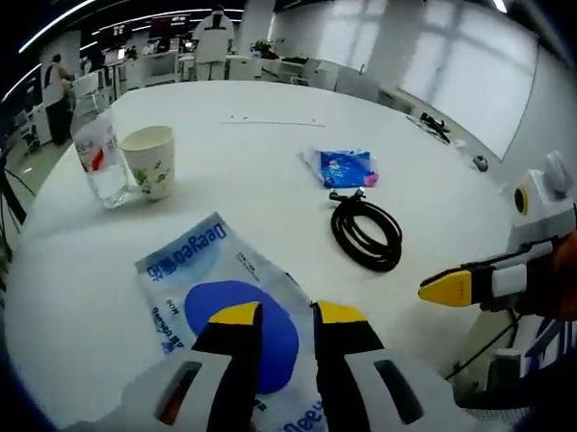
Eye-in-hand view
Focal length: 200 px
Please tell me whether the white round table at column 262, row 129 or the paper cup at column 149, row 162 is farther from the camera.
The white round table.
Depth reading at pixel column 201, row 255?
17.9 centimeters.
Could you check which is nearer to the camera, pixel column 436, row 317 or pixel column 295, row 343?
Pixel column 295, row 343.
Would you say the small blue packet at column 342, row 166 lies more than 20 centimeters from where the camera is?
Yes.
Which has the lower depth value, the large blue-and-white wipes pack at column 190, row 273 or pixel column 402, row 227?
The large blue-and-white wipes pack at column 190, row 273.
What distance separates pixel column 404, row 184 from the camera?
39.5 centimeters.
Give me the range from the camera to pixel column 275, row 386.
11.8 centimeters.
